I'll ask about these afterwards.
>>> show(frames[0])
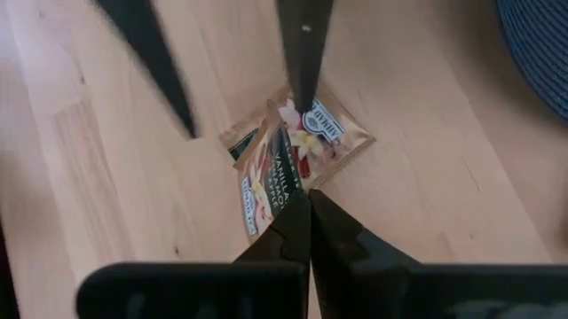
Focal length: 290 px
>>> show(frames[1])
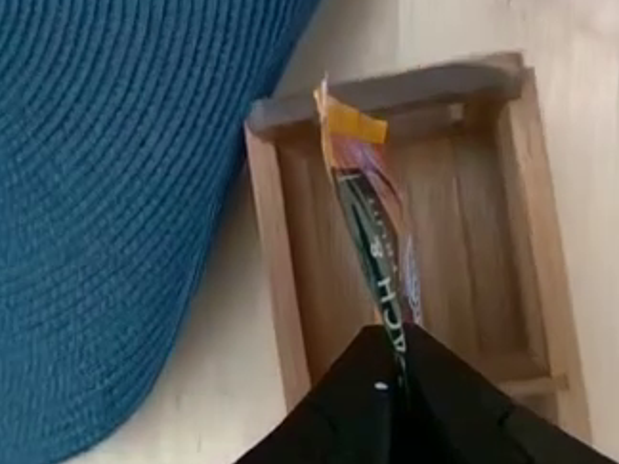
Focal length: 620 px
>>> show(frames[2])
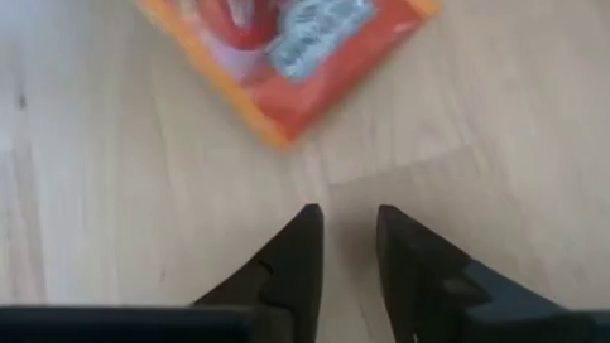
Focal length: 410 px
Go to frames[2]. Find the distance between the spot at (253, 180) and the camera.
12.0 centimetres
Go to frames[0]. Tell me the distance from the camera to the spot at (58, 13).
22.6 centimetres
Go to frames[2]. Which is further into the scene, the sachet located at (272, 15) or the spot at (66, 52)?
the spot at (66, 52)
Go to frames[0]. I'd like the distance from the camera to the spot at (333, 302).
7.3 centimetres
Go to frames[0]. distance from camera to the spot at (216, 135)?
19.4 centimetres
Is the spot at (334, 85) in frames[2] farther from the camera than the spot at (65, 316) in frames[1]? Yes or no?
no
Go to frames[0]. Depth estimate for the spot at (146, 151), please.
19.9 centimetres
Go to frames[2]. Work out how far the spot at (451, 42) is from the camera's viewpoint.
11.5 centimetres
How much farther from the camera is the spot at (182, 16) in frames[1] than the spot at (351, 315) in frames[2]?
11.7 centimetres
